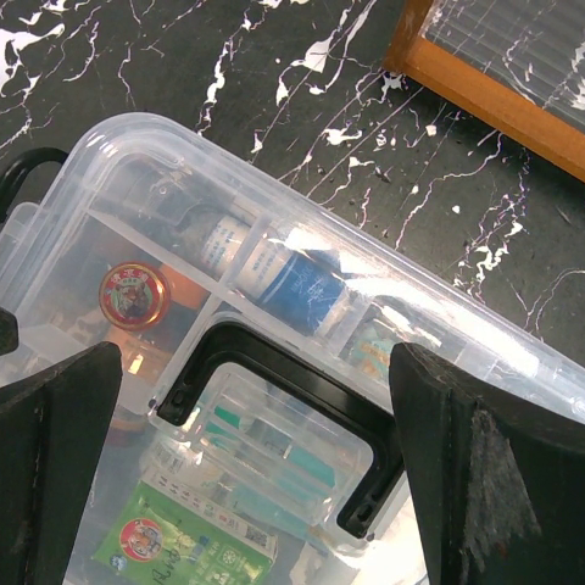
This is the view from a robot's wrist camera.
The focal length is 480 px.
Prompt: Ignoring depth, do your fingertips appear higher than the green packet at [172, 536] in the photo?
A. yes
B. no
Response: A.

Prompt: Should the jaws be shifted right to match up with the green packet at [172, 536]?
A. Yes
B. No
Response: B.

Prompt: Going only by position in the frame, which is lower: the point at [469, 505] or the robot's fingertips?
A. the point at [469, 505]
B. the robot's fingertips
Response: A.

